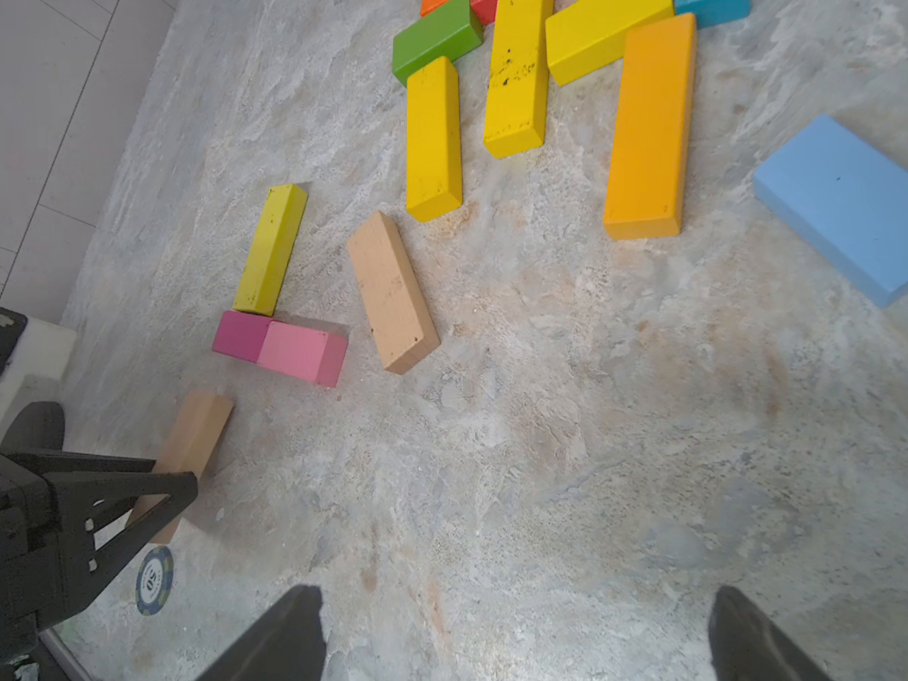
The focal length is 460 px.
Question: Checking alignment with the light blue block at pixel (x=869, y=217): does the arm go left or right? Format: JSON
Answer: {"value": "right"}

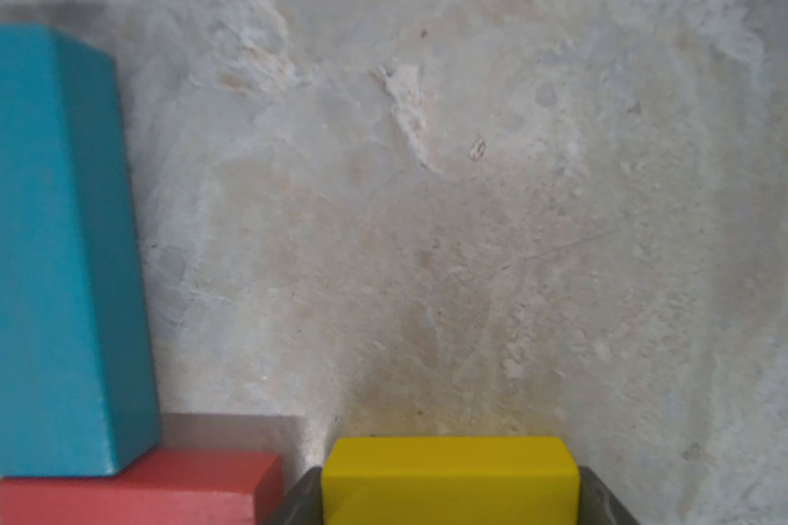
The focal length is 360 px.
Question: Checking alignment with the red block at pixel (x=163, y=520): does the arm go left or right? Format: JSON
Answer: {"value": "left"}

